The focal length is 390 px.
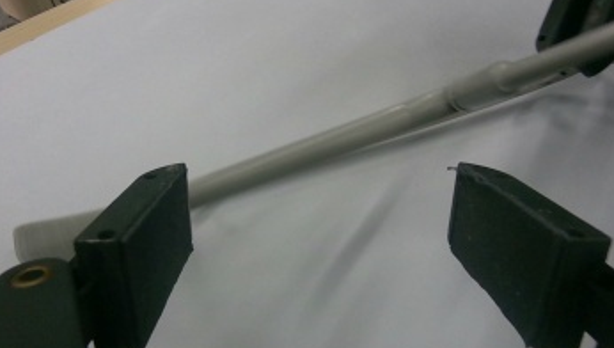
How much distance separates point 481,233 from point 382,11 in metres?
0.339

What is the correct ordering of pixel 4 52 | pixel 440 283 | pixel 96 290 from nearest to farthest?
pixel 96 290, pixel 440 283, pixel 4 52

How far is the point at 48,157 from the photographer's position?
255 mm

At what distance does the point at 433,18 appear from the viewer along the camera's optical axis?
0.369m

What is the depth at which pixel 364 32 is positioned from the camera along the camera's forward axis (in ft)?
1.165

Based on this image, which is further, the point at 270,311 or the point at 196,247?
the point at 196,247

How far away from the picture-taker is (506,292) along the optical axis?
8.3 cm

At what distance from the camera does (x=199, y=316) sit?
0.620 feet

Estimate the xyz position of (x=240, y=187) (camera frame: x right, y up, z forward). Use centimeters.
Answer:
(-4.2, -0.8, 24.0)

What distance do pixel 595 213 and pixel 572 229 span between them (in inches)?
7.80

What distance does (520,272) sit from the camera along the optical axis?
0.079 metres

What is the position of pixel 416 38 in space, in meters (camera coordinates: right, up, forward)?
(0.099, 0.123, 0.349)

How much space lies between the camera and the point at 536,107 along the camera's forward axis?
289 millimetres

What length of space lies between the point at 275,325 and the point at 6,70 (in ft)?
1.071

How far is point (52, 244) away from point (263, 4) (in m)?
0.299

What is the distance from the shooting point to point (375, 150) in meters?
0.262

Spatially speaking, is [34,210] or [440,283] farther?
[34,210]

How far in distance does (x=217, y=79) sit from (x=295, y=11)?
0.126 meters

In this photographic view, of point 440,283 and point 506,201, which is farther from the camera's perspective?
point 440,283

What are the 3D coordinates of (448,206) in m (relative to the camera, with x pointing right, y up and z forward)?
(0.083, -0.019, 0.233)

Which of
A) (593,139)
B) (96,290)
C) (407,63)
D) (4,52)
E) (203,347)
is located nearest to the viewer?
(96,290)

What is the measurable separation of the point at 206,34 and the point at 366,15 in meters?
0.156

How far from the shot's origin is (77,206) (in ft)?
0.752
